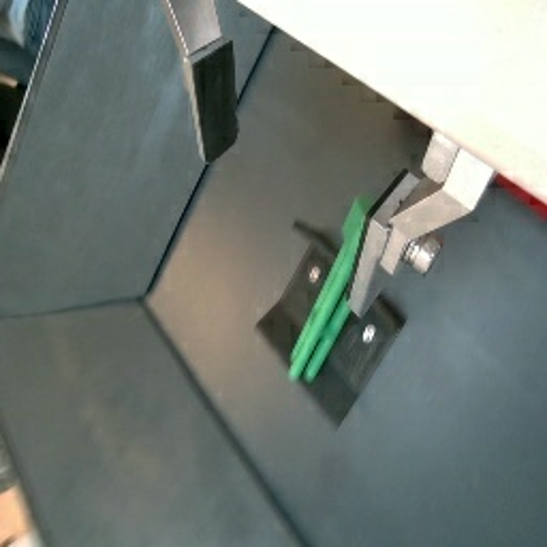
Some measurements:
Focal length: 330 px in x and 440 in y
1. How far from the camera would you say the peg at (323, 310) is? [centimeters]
30 cm
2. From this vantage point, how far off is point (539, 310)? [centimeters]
29 cm
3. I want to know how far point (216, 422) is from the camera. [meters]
0.43 m
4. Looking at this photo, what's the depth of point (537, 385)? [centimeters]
29 cm
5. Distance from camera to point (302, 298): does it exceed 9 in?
yes
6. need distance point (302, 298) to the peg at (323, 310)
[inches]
3 in
